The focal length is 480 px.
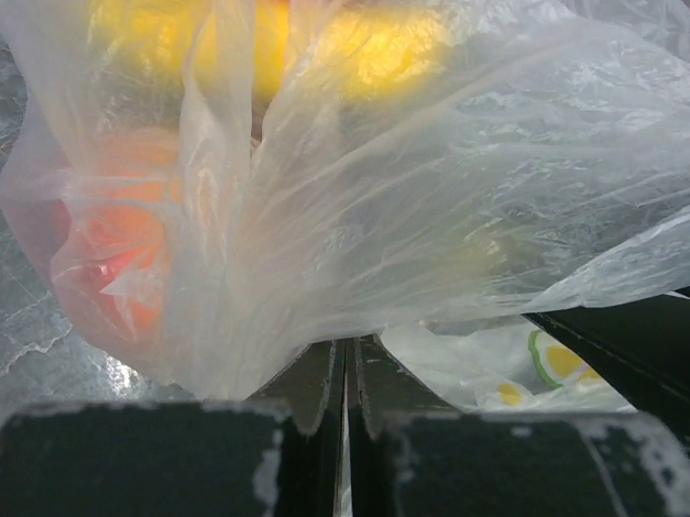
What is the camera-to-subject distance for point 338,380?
3.68 inches

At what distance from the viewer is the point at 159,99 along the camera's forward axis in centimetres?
19.2

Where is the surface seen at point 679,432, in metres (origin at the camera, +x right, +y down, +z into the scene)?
(0.083, 0.043, 0.116)

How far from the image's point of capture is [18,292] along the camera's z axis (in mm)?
213

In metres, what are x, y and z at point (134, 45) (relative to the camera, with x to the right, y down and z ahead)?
(-0.084, -0.085, 0.191)

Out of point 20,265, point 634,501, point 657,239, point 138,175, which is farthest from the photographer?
point 20,265

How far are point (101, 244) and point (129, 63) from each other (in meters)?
0.074

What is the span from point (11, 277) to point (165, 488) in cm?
22.7

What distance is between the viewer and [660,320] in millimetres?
131

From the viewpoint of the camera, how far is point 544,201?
13.4cm

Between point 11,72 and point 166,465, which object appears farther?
point 11,72

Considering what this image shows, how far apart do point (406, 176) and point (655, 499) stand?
11.8 centimetres

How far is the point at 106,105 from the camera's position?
0.193 m

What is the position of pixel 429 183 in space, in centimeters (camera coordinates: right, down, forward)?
(2.5, -2.2, 13.9)

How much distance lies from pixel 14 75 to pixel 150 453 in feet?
0.803

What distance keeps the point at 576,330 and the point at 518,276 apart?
24 mm

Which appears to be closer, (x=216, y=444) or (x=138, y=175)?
(x=216, y=444)

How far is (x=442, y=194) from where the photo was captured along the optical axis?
13.9 cm

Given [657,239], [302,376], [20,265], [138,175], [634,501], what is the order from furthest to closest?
[20,265], [138,175], [657,239], [302,376], [634,501]

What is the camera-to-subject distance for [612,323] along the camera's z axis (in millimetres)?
135

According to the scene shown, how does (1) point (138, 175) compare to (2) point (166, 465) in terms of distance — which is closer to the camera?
(2) point (166, 465)

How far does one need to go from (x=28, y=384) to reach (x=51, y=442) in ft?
0.728

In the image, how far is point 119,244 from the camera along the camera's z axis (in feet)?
0.596
